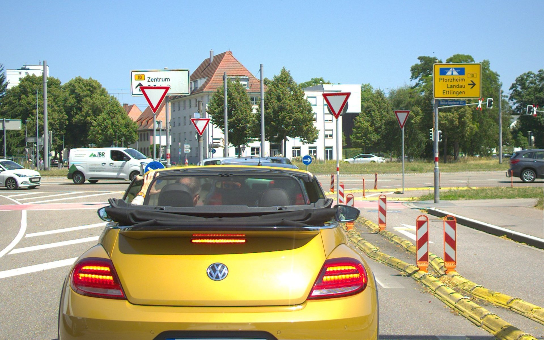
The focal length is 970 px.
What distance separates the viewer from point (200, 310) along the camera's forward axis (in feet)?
16.0

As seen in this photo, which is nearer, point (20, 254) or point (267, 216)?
point (267, 216)

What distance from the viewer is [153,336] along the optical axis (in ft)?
15.7

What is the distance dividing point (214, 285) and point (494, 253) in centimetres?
1155

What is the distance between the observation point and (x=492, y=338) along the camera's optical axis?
26.9 ft

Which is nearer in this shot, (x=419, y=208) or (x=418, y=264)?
(x=418, y=264)

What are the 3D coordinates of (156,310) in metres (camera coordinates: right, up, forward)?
(-0.57, -0.72, 4.87)

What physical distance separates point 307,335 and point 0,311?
559 centimetres

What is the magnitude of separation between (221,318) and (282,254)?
0.51 m

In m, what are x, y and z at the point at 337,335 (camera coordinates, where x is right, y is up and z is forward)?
(0.34, -0.85, 4.90)

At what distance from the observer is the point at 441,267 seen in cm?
1298

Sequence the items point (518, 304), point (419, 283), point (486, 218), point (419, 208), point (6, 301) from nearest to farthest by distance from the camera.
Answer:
point (518, 304) → point (6, 301) → point (419, 283) → point (486, 218) → point (419, 208)

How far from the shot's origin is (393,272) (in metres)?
12.0

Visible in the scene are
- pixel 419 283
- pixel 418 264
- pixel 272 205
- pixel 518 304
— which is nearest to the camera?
pixel 272 205

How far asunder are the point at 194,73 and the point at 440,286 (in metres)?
20.3

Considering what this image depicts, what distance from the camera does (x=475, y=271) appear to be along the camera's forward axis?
43.0 ft

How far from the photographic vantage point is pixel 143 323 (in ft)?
16.1

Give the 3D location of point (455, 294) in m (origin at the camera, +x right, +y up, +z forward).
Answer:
(1.94, -1.33, 10.17)

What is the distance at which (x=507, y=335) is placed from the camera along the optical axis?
26.4ft

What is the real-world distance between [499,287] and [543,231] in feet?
23.9

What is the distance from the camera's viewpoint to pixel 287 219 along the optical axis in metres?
5.55

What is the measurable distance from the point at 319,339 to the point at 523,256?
430 inches

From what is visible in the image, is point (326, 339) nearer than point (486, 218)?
Yes
